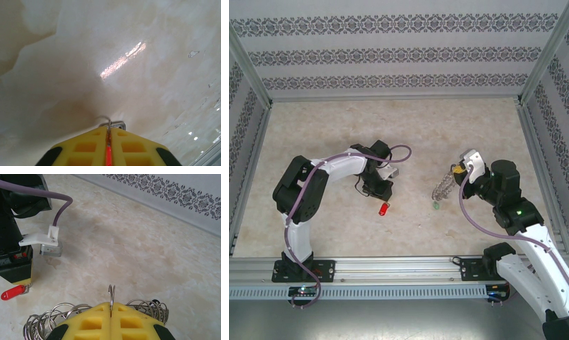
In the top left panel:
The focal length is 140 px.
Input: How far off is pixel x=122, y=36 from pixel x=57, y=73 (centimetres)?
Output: 4.3 centimetres.
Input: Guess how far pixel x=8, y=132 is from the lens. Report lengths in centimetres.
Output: 7.6 centimetres.
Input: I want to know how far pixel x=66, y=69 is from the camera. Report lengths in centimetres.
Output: 7.4 centimetres.
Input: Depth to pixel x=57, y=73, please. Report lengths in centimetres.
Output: 7.3 centimetres.
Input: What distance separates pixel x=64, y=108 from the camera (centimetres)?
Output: 8.4 centimetres.
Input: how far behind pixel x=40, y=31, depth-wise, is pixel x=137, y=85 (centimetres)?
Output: 3.8 centimetres.
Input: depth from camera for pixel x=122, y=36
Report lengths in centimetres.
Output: 7.9 centimetres.
